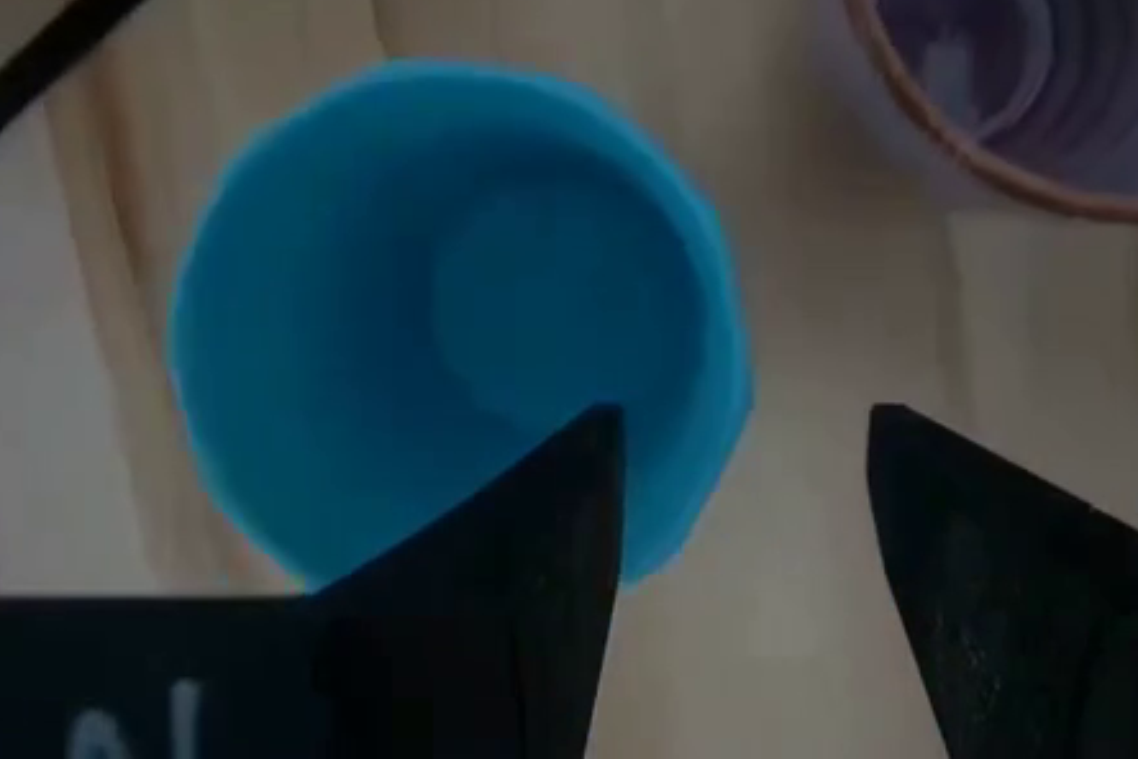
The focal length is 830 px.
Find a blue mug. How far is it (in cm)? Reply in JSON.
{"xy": [457, 370], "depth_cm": 20.8}
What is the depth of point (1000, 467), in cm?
8.7
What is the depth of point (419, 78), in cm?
11.5
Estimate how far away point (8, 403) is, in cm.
21.8
